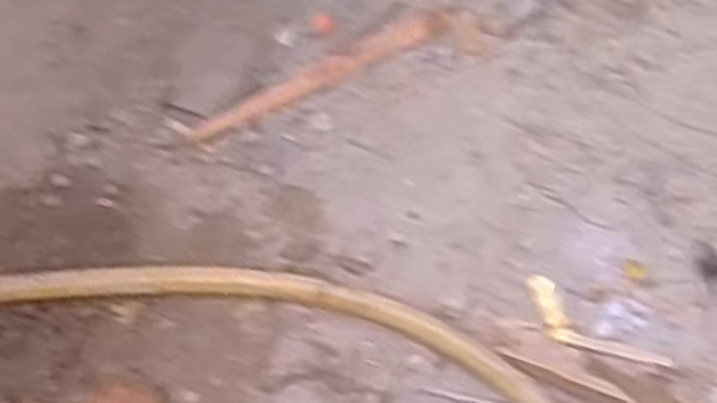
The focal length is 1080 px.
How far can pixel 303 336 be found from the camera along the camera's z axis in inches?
31.60

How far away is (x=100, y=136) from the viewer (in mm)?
910

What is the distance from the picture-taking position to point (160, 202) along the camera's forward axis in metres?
0.873

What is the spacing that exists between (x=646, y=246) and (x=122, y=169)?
428 mm

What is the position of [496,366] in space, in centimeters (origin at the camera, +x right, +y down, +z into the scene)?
(9.9, 11.9, 78.2)

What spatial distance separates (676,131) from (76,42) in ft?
1.754

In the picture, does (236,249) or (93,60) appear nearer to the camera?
(236,249)

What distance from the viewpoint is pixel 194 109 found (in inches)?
36.54

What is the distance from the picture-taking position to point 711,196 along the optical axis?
2.854 ft

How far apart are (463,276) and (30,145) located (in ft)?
1.241

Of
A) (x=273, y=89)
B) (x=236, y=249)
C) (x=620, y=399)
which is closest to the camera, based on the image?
(x=620, y=399)

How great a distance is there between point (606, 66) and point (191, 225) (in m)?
0.391

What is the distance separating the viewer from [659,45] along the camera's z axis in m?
0.962

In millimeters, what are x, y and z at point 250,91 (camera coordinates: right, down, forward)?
(-95, -97, 941)

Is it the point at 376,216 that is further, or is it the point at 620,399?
the point at 376,216

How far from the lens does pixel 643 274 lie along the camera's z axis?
2.722 feet

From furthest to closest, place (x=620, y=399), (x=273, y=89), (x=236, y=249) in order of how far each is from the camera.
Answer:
(x=273, y=89)
(x=236, y=249)
(x=620, y=399)

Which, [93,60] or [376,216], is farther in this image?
[93,60]

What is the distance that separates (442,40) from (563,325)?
0.987 feet

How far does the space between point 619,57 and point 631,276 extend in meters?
0.226

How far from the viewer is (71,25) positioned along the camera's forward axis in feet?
3.216

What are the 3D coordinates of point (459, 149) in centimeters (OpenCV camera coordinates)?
(8.5, -4.4, 90.2)

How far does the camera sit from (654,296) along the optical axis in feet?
2.683
